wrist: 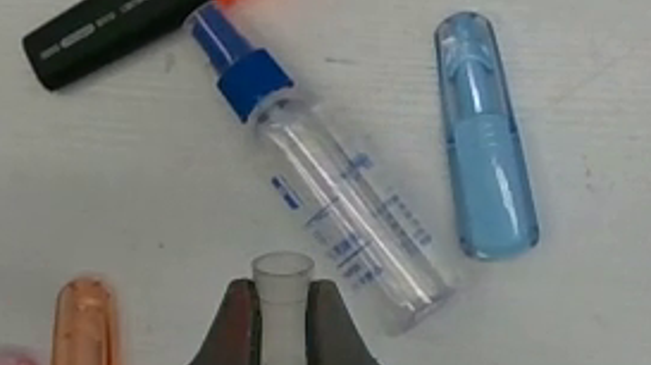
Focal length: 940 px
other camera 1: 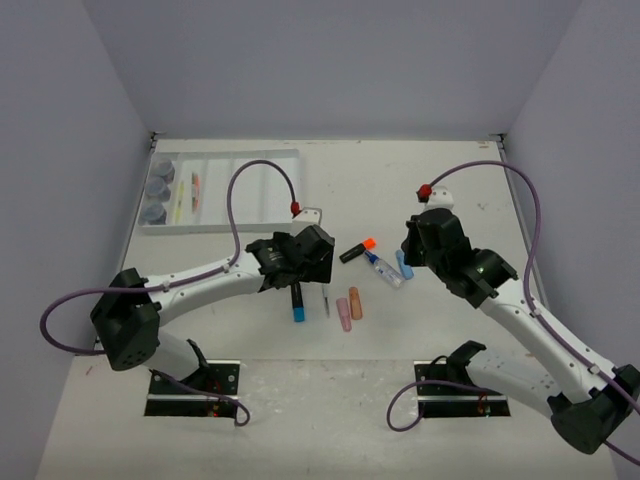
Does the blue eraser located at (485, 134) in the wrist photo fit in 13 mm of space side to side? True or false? False
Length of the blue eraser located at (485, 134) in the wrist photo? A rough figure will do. 86 mm
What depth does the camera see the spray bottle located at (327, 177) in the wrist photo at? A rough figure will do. 315 mm
